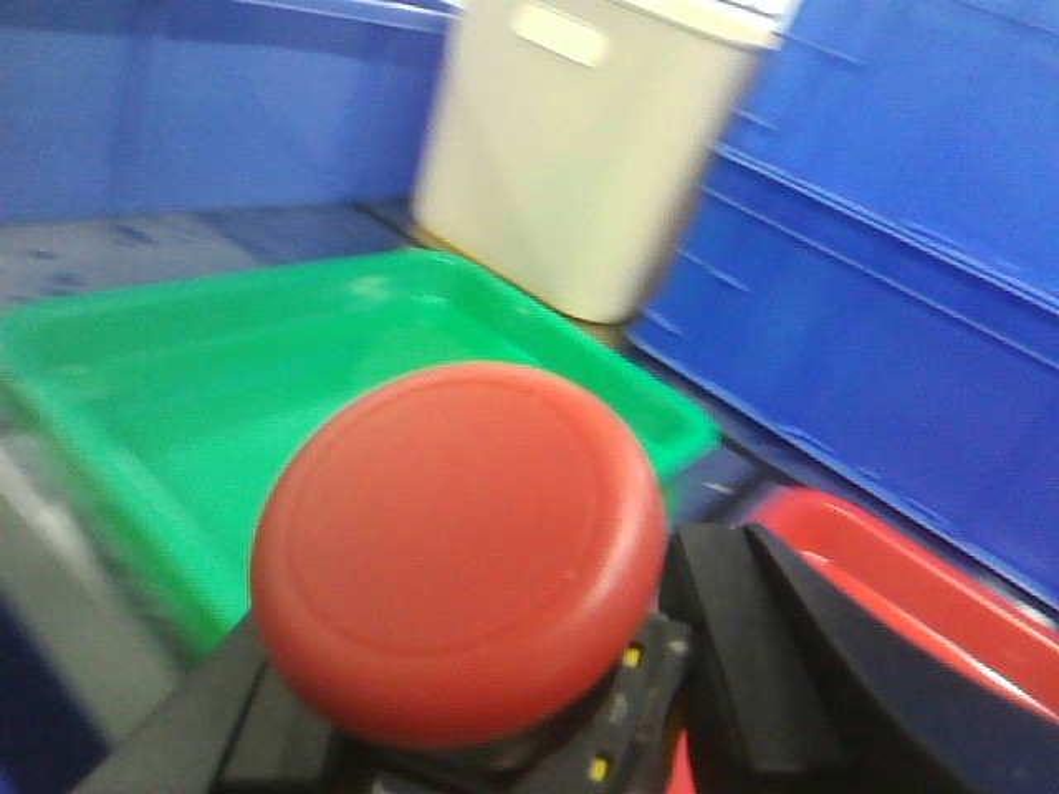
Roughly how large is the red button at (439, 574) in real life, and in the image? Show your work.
Actual size ≈ 4.0 cm
Endpoints: (310, 704), (606, 408)
Apparent size = √((606 - 310)² + (704 - 408)²) = 419 px
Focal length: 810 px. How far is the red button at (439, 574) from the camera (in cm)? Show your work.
Depth = focal length × actual size / apparent size = 810 × 4.0 / 419 = 7.7 cm
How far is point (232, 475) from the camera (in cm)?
37.7
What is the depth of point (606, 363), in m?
0.54
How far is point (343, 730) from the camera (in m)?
0.07
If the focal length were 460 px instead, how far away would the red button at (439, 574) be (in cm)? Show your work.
Depth = focal length × actual size / apparent size = 460 × 4.0 / 419 = 4.4 cm
